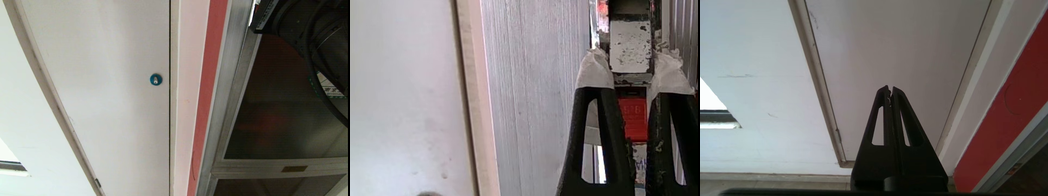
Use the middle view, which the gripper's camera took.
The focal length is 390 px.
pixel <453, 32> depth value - 38.8 centimeters
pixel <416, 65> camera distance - 40.3 centimeters
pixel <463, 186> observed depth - 42.9 centimeters
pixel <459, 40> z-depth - 38.9 centimeters
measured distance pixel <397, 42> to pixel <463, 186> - 16.0 centimeters
